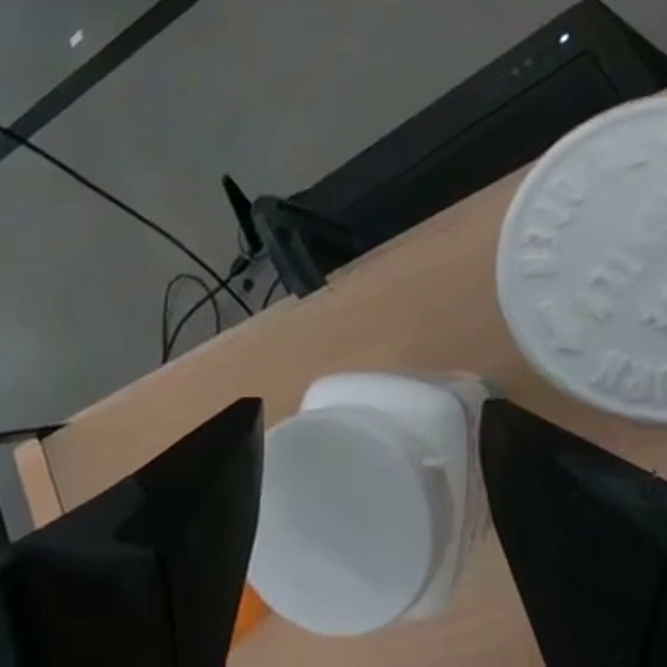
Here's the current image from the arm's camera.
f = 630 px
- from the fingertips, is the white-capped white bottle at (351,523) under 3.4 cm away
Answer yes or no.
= Yes
